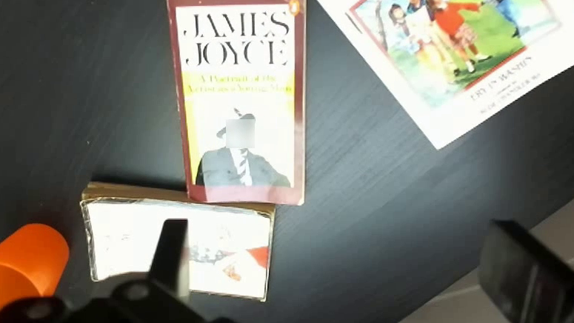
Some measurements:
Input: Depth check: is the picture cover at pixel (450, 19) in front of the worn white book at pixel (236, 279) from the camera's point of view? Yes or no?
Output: yes
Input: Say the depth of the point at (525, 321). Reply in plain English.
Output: The point at (525, 321) sits 14.2 cm from the camera.
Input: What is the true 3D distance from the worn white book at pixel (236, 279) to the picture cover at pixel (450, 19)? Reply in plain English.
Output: In the real scene, the worn white book at pixel (236, 279) and the picture cover at pixel (450, 19) are separated by 29.4 cm, point to point.
